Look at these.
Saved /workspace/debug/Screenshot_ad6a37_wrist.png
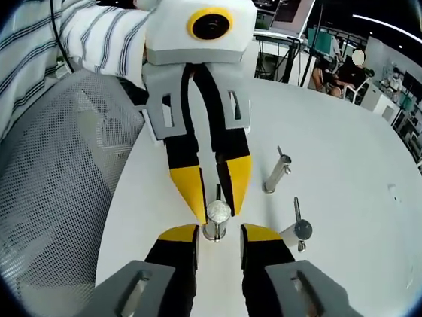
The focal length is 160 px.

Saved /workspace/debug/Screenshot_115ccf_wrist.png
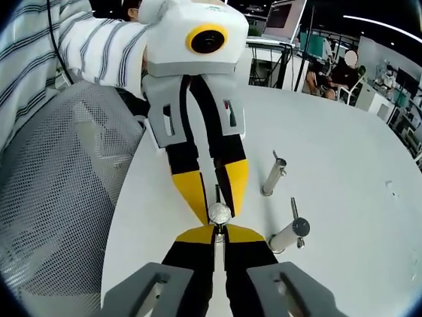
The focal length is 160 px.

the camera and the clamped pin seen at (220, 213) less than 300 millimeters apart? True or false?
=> true
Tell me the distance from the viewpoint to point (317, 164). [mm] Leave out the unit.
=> 254
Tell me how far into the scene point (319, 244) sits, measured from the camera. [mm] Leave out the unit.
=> 153
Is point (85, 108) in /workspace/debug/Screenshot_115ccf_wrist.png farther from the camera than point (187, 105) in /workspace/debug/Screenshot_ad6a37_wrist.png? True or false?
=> true
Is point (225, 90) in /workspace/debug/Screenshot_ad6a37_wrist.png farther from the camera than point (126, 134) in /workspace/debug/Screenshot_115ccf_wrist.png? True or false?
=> false
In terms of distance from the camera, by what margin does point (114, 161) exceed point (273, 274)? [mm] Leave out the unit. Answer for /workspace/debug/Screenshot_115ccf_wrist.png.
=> 195
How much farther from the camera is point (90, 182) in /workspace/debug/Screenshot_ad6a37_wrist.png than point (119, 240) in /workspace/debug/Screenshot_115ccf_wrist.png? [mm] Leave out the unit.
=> 30
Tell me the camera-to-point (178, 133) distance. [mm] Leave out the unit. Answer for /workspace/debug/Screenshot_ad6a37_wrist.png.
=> 106
